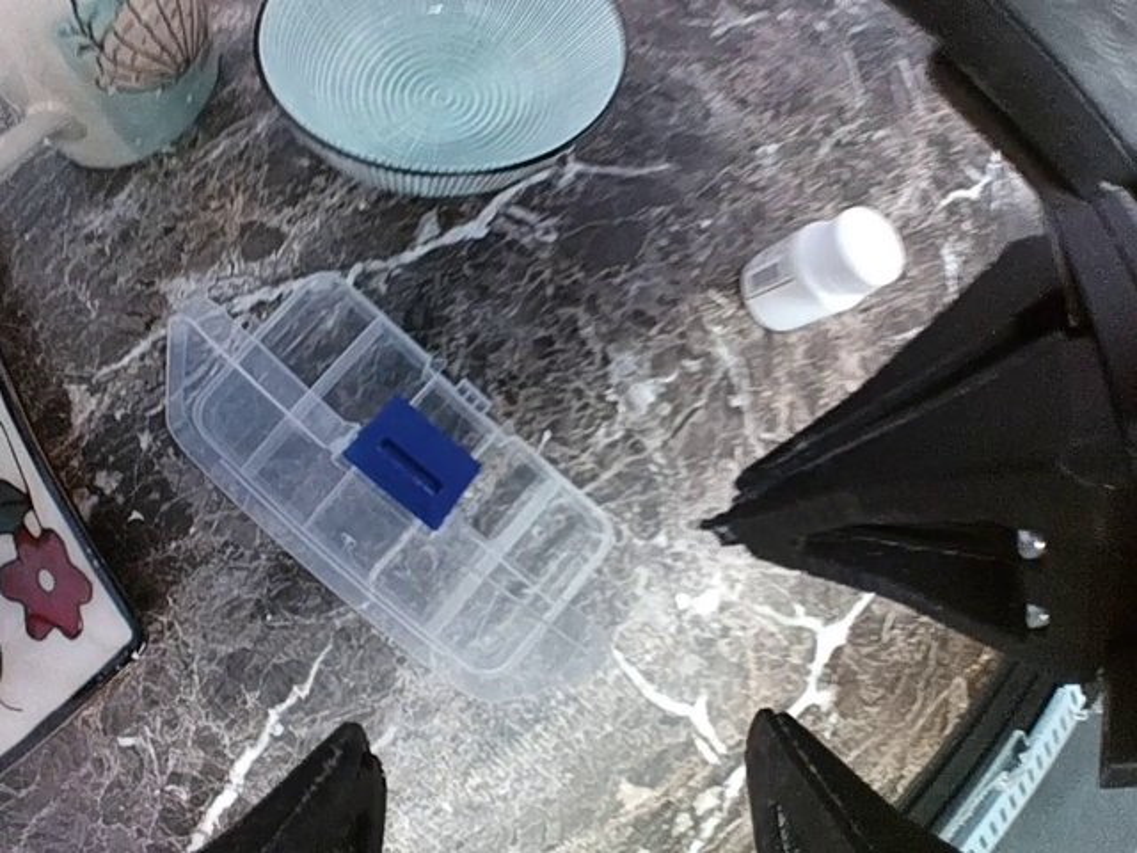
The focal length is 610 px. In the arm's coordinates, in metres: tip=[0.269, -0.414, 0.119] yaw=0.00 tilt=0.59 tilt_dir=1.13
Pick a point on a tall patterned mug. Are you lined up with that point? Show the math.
Tall patterned mug: pixel (109, 79)
Where the gripper would land: (479, 627)
Gap right in the image ≈ -0.123 m
Gap up in the image ≈ 0.162 m
Image right, in the arm's axes = (cos(yaw), sin(yaw)) = (cos(0.00), sin(0.00)) = (1.000, 0.000)
Image up, in the arm's axes = (-sin(yaw), cos(yaw)) = (0.000, 1.000)
Move = gap right * image right + gap up * image up = -0.123 * (1.000, 0.000) + 0.162 * (0.000, 1.000) = (-0.123, 0.162) m
New position = tip + move = (0.269, -0.414) + (-0.123, 0.162) = (0.146, -0.252) m
Distance to move = sqrt((-0.123)^2 + 0.162^2) = 0.203 m
Lined up (within 0.02 m)? 0.203 >= 0.02, so no
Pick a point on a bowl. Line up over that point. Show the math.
Bowl: pixel (423, 96)
Where the gripper would land: (479, 627)
Gap right in the image ≈ -0.023 m
Gap up in the image ≈ 0.183 m
Image right, in the arm's axes = (cos(yaw), sin(yaw)) = (cos(0.00), sin(0.00)) = (1.000, 0.000)
Image up, in the arm's axes = (-sin(yaw), cos(yaw)) = (0.000, 1.000)
Move = gap right * image right + gap up * image up = -0.023 * (1.000, 0.000) + 0.183 * (0.000, 1.000) = (-0.023, 0.183) m
New position = tip + move = (0.269, -0.414) + (-0.023, 0.183) = (0.246, -0.231) m
Distance to move = sqrt((-0.023)^2 + 0.183^2) = 0.184 m
Lined up before moving (within 0.02 m)? 0.184 >= 0.02, so no
